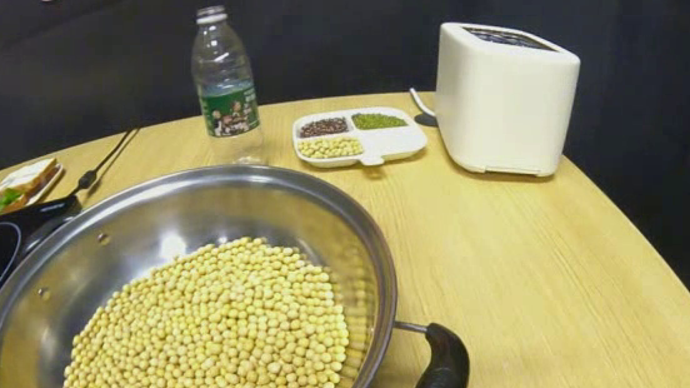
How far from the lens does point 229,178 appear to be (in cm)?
31.6

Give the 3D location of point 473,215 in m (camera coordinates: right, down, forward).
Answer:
(0.119, 0.020, 0.358)

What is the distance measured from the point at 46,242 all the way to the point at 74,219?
0.032 m

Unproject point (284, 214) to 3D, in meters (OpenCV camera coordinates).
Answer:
(-0.047, 0.018, 0.310)

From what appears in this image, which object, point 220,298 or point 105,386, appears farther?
point 220,298

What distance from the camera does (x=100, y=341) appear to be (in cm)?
23.5

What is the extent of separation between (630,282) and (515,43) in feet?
0.928

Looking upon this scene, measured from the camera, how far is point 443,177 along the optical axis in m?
0.423

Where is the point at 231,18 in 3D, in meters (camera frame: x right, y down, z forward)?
(-0.201, -0.380, 0.654)

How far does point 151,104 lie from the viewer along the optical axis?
0.724 meters

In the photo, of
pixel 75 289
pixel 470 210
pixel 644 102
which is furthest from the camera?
pixel 644 102

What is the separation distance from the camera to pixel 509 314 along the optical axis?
251 millimetres

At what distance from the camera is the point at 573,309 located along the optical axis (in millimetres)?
248

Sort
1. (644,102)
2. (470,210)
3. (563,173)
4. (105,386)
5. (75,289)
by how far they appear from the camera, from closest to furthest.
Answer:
1. (105,386)
2. (75,289)
3. (470,210)
4. (563,173)
5. (644,102)

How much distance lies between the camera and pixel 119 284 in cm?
28.4

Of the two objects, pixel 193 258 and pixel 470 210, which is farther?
pixel 470 210

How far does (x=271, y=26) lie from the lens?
67.7 cm

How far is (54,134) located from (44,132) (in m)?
0.031

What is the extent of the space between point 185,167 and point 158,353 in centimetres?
33.6

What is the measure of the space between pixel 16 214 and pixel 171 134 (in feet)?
1.041

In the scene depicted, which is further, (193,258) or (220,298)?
(193,258)

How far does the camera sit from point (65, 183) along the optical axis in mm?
525

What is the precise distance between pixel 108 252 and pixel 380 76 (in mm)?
626
